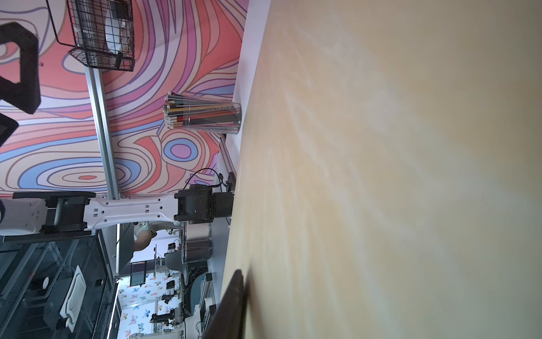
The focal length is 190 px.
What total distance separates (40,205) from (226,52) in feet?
1.868

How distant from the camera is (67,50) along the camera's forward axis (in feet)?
1.552

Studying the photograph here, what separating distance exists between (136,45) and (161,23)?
0.285 feet

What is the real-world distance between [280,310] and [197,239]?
78.8 cm

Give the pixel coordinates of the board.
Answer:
(381,175)

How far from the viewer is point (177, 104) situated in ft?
1.495

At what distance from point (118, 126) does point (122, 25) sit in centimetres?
31.2

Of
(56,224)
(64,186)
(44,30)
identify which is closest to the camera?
(56,224)

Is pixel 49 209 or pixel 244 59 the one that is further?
pixel 244 59

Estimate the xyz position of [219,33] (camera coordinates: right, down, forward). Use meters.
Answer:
(-0.127, -0.379, 0.567)

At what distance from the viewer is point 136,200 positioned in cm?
44.0

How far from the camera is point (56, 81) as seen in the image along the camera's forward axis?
0.498m

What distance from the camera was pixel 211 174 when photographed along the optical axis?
81.8 centimetres

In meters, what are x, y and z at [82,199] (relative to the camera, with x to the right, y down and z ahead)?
(-0.395, 0.061, 0.418)

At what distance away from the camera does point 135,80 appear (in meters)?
0.555

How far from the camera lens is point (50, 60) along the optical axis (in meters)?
0.473

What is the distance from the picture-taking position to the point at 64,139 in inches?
22.54

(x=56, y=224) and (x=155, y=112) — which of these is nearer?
(x=56, y=224)
